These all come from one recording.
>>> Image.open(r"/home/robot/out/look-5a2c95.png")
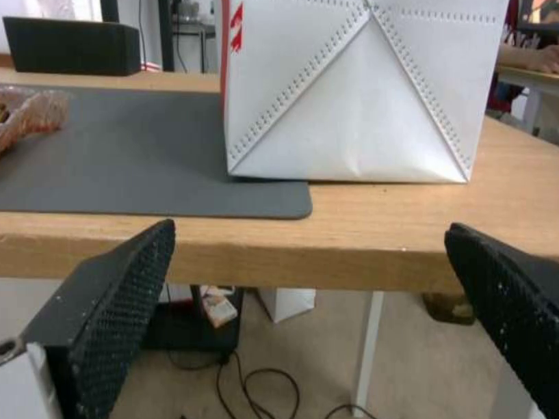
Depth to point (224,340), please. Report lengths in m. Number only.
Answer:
1.162
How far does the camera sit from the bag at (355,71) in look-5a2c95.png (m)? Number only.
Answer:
0.234
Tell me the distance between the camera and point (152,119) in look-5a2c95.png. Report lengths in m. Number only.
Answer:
0.379
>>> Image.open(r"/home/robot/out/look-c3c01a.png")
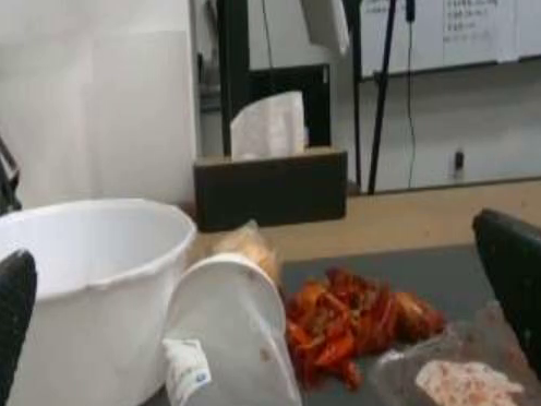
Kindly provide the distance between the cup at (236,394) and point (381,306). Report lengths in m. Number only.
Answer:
0.207
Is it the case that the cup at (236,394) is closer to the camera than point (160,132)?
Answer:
yes
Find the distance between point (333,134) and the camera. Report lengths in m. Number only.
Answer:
2.832
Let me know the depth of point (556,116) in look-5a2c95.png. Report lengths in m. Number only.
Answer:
1.148
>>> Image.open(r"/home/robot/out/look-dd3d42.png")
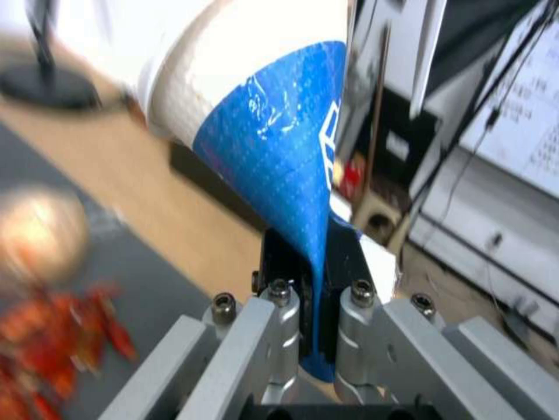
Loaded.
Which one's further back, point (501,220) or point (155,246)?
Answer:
point (501,220)
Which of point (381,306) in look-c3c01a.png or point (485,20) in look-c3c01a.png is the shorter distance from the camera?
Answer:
point (381,306) in look-c3c01a.png
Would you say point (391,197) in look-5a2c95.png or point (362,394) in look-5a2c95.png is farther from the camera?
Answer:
point (362,394) in look-5a2c95.png
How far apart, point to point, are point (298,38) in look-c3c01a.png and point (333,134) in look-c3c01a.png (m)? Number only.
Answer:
0.416
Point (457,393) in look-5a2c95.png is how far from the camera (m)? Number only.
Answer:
1.108
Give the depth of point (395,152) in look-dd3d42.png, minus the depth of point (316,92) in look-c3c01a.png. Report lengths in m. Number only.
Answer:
-0.540
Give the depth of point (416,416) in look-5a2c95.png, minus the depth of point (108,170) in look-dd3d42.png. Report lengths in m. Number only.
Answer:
0.584
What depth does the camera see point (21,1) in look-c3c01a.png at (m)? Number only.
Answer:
0.789
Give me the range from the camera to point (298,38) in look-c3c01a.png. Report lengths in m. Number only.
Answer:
2.747
